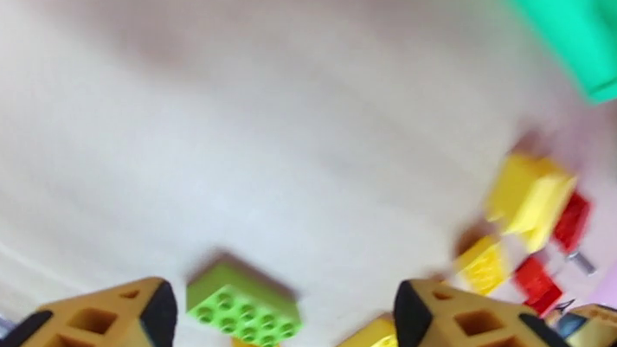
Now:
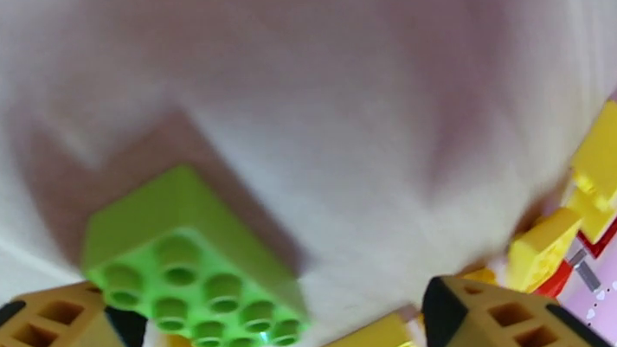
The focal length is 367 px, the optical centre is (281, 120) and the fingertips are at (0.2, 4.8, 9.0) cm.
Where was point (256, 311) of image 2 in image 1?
[266, 319]
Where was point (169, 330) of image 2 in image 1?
[228, 333]
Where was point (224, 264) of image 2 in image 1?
[246, 297]
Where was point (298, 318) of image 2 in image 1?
[292, 321]
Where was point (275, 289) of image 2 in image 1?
[277, 307]
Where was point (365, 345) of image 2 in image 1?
[362, 341]
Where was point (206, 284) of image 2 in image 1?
[240, 307]
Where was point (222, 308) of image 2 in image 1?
[247, 318]
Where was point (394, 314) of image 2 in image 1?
[378, 319]
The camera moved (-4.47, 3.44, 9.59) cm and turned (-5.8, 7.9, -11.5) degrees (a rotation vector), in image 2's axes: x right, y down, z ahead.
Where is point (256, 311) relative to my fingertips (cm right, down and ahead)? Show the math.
In image 1: (266, 319)
Lens distortion: too large to triangulate
Depth ≈ 8.1 cm
Right of the camera ≈ -0.6 cm
Down from the camera ≈ 4.7 cm
From the fingertips = (right, down, depth) - fingertips = (-0.6, 4.7, 8.1) - (0.2, 4.8, 9.0) = (-0.8, -0.1, -0.9) cm
Between the fingers? yes
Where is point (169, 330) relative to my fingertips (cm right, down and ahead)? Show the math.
In image 1: (228, 333)
Lens distortion: too large to triangulate
Depth ≈ 7.6 cm
Right of the camera ≈ -2.8 cm
Down from the camera ≈ 5.2 cm
From the fingertips = (right, down, depth) - fingertips = (-2.8, 5.2, 7.6) - (0.2, 4.8, 9.0) = (-3.0, 0.4, -1.4) cm
Between the fingers? maybe
